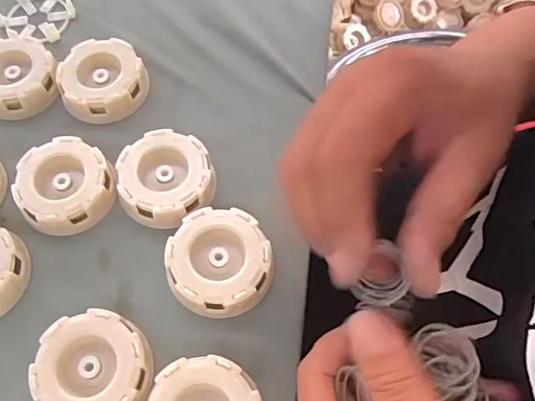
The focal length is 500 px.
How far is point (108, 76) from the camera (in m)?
0.346
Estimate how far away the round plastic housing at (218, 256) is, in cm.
29.4
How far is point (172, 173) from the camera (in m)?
0.310
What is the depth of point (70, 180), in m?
0.310
